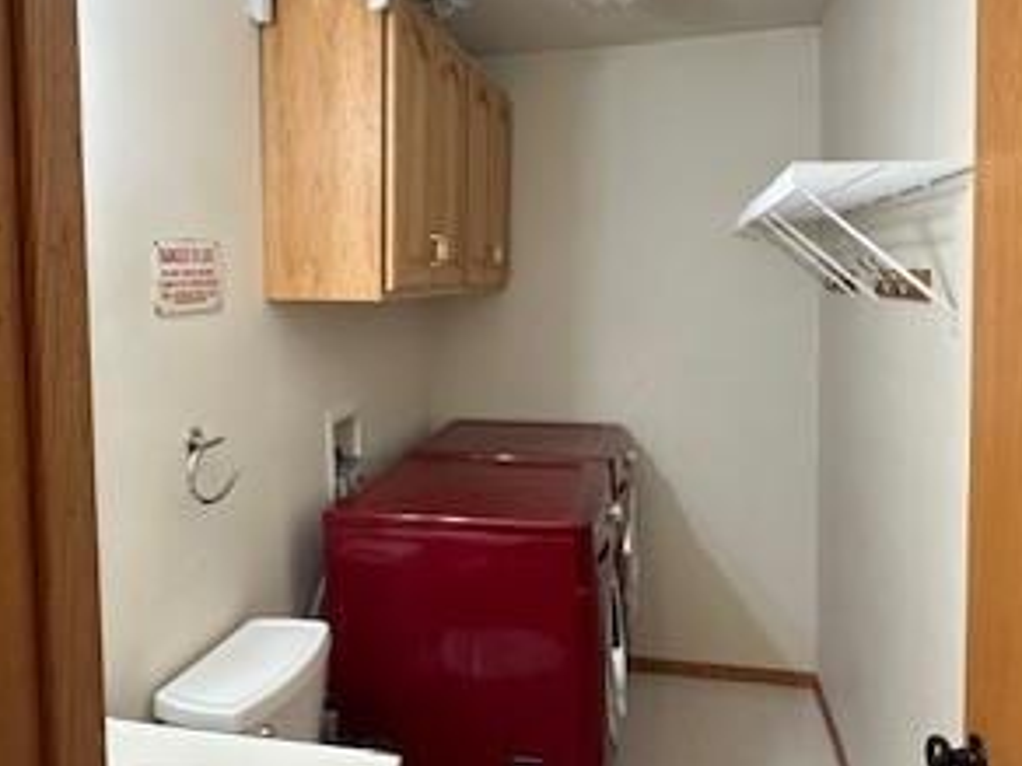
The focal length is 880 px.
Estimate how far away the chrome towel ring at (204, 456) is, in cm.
182.5
